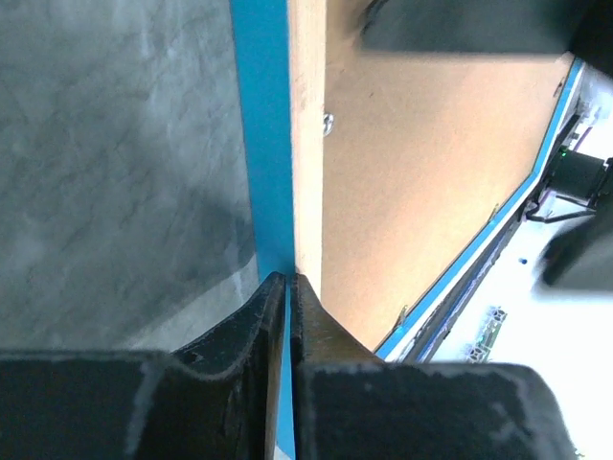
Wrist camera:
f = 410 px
Input: Is the separation between the spot at pixel <423, 289> and the camera under 9 inches? True or false?
Output: false
Input: Distance between the spot at pixel <109, 81> and the spot at pixel <259, 22> please
In inches, please. Leave out the unit.
Output: 1.6
Input: Estimate the camera's range to the spot at pixel <338, 190>. In inches, please. Leave out the unit.
Output: 7.0
Input: how far between the spot at pixel <296, 20> and the spot at pixel <531, 124>
In inches, please. Leave out the unit.
Output: 14.3
Input: Is the separation between the spot at pixel <531, 124> and the camera under 30 inches? True or false?
Output: true
